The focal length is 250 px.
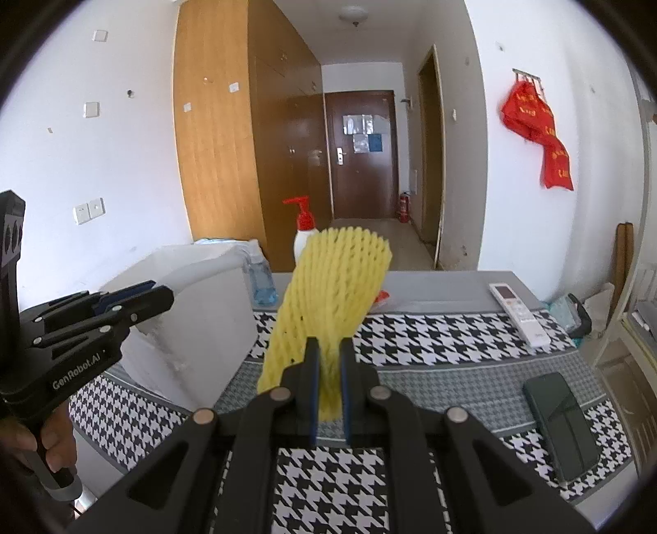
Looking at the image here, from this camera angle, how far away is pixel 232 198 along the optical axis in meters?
1.422

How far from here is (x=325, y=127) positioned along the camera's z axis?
321.4 centimetres

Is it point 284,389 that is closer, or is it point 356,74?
point 284,389

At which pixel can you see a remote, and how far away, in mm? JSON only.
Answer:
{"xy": [520, 310], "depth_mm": 347}

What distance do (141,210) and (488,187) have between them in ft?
6.199

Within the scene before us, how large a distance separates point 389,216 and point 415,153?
117.9 cm

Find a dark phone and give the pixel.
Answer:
(563, 423)

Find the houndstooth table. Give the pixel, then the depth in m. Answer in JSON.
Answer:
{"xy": [431, 341], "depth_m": 0.351}

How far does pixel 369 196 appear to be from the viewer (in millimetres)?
3676

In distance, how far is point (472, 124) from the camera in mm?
1073

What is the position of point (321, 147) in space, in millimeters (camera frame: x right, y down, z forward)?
(-103, -1742, 2995)

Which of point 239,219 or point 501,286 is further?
point 239,219

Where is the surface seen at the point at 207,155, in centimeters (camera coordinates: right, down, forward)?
(-76.1, -77.4, 130.1)

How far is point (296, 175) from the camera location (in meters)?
2.058

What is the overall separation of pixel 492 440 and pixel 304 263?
0.140m

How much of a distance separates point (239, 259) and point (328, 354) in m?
0.115

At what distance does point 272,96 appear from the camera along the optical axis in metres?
1.386

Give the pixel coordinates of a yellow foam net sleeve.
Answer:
(333,288)

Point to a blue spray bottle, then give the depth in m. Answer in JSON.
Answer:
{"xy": [259, 284], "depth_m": 0.462}

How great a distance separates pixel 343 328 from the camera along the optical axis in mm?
129

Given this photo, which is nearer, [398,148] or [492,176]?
[492,176]

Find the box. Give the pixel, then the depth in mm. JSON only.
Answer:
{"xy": [197, 329], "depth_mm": 249}

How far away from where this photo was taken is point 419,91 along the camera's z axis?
200.8cm
